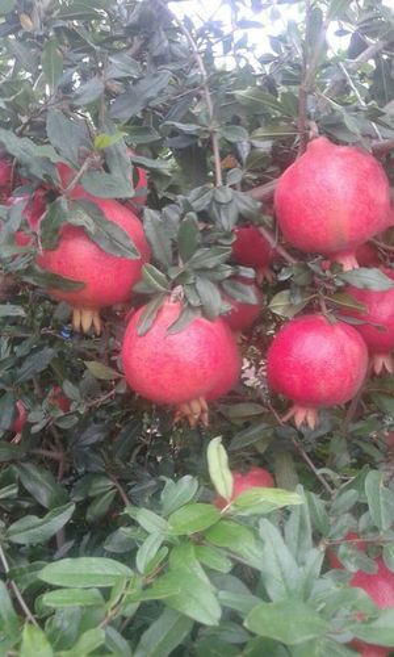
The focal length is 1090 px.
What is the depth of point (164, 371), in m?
0.830
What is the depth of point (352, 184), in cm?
83.6
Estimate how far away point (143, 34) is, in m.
0.997
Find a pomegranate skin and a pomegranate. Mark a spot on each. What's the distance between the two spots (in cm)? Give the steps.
Pomegranate skin: at (179, 358), depth ≈ 82.7 cm
Pomegranate: at (96, 266), depth ≈ 83.5 cm
Gap in the image plane ≈ 9.5 cm
Depth gap = 83.5 - 82.7 = 0.8 cm
Distance = √(gap in the image plane² + depth gap²) = √(9.5² + 0.8²) = 9.5 cm
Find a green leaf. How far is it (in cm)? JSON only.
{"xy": [84, 572], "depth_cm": 69.3}
